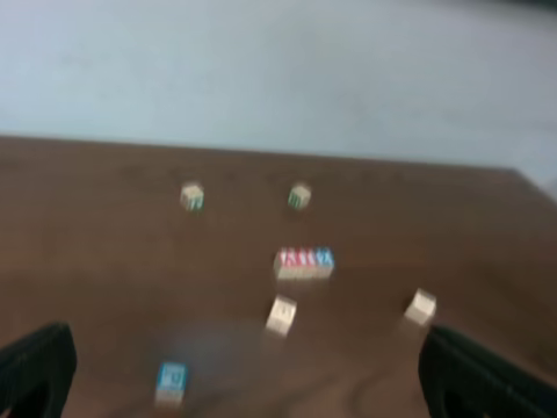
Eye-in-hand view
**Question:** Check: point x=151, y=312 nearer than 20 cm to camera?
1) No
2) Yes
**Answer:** 1) No

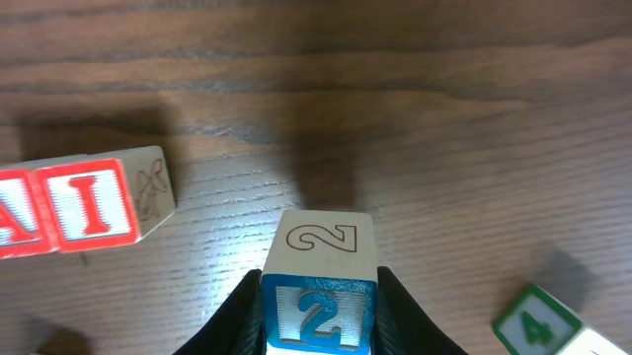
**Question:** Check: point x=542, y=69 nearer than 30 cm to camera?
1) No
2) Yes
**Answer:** 2) Yes

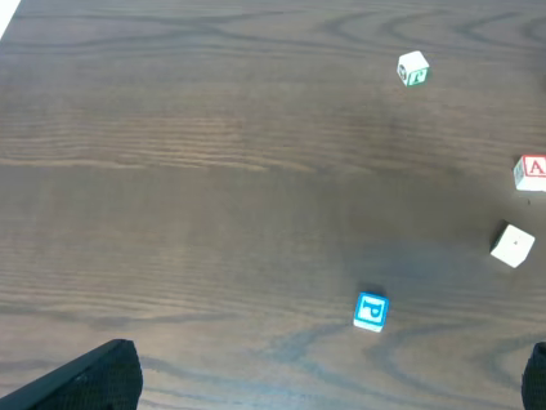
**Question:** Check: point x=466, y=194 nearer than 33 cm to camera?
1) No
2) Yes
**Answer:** 1) No

